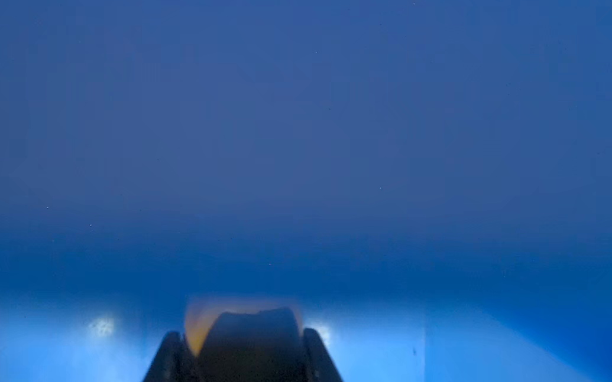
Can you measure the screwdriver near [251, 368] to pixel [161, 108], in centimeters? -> Just about 7.0 centimeters.
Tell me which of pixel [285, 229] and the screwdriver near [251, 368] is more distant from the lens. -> Pixel [285, 229] is farther.
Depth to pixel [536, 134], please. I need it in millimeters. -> Close to 143 millimeters.
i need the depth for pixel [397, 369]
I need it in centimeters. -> Roughly 13.7 centimeters from the viewpoint.
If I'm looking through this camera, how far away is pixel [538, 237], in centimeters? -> 14.6 centimeters, roughly.
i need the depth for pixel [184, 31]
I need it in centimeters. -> It's 11.1 centimeters away.
